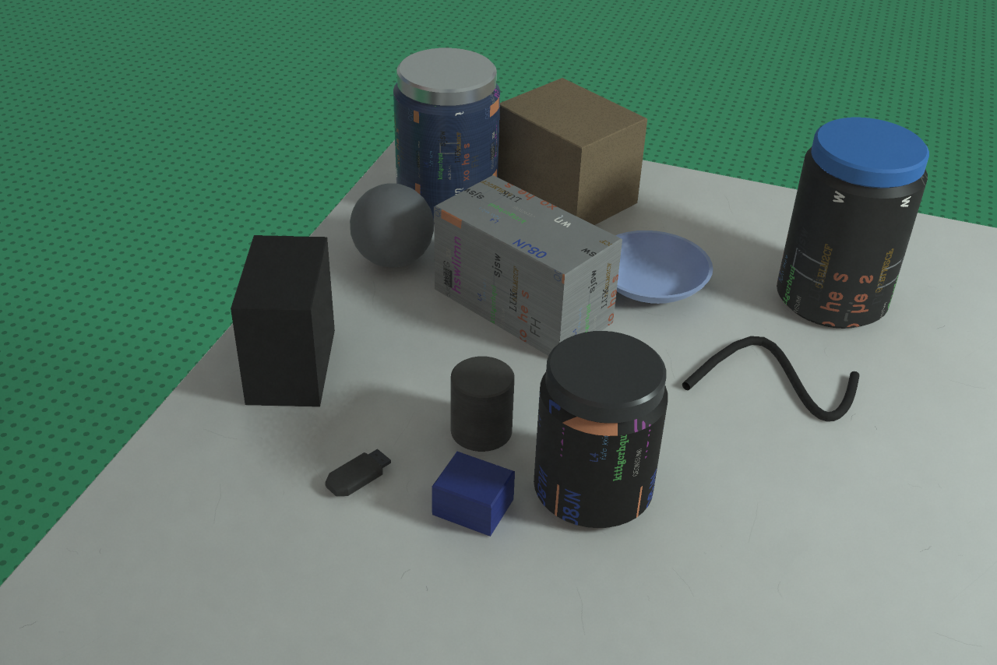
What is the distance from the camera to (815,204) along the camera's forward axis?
0.814 metres

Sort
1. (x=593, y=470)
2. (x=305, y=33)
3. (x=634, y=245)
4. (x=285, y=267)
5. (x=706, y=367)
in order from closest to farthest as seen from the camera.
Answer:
(x=593, y=470) < (x=285, y=267) < (x=706, y=367) < (x=634, y=245) < (x=305, y=33)

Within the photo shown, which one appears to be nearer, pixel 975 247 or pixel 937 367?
pixel 937 367

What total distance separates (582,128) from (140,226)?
5.891 ft

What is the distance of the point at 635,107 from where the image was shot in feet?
9.884

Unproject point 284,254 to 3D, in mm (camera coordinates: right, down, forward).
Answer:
(-146, -54, 775)

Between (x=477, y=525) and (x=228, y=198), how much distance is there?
205.4cm

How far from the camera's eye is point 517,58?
3231 millimetres

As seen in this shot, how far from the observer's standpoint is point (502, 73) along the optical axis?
315.4 centimetres

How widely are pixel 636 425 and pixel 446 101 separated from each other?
357 mm

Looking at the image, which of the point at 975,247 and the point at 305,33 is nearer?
the point at 975,247

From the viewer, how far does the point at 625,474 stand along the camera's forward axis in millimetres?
666

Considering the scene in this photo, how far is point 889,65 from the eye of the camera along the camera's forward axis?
128.53 inches

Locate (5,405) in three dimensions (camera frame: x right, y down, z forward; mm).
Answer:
(-885, 131, 2037)

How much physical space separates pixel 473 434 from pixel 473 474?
0.049 m

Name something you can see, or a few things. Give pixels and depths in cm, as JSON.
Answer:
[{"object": "plug", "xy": [357, 473], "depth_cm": 71.9}, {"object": "jar", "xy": [852, 221], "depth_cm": 80.1}]

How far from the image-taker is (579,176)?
921 millimetres

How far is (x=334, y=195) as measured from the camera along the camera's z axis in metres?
2.628
